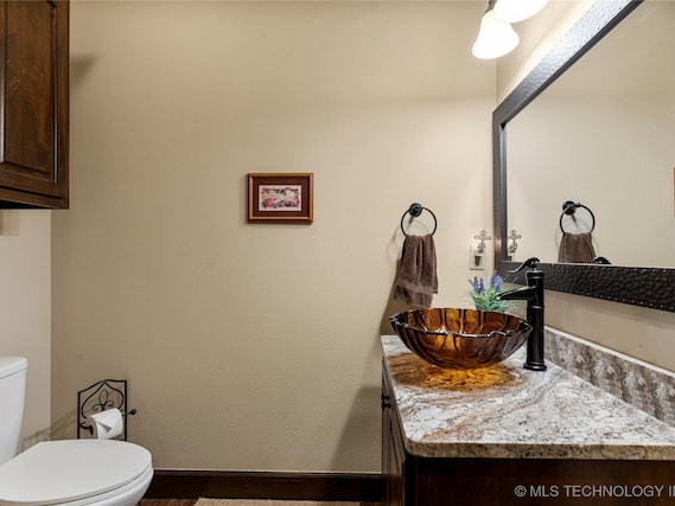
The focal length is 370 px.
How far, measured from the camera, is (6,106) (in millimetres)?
1367

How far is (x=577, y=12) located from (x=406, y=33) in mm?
847

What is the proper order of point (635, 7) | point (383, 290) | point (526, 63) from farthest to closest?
point (383, 290), point (526, 63), point (635, 7)

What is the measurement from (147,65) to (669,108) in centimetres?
209

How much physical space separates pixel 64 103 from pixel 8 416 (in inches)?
50.5

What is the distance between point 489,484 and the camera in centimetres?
68

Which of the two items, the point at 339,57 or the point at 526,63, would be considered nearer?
the point at 526,63

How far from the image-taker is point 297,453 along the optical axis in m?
1.83

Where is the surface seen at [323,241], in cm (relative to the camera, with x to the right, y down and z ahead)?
(-7, -6, 182)

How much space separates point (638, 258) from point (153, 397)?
6.72ft

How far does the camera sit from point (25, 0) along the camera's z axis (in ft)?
4.71

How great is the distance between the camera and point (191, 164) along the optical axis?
1857 mm

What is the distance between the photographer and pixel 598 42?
1.00 meters

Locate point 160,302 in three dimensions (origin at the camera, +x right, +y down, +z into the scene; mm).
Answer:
(-877, 248, 1874)

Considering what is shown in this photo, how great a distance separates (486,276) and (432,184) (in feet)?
1.74

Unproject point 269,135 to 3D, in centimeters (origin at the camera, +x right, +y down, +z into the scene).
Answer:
(-33, -58, 184)

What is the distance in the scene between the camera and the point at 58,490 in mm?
1201

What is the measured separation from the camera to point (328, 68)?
1814mm

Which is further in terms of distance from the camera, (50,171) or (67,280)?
(67,280)

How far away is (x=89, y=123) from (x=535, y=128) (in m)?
2.07

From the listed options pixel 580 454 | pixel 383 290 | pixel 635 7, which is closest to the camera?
pixel 580 454

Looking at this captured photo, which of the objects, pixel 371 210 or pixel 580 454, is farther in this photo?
pixel 371 210

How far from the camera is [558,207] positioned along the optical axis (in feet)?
3.94
